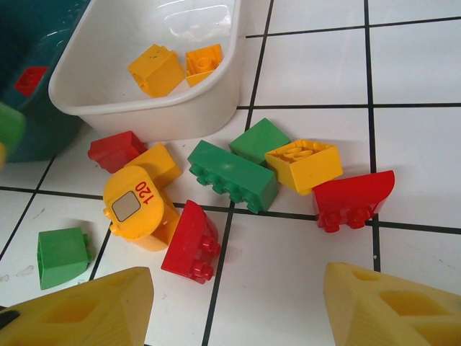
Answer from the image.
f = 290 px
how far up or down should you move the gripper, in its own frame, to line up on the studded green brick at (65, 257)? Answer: 0.071 meters down.
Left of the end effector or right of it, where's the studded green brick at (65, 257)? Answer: Left!
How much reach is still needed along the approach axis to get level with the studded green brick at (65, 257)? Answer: 0.088 meters.
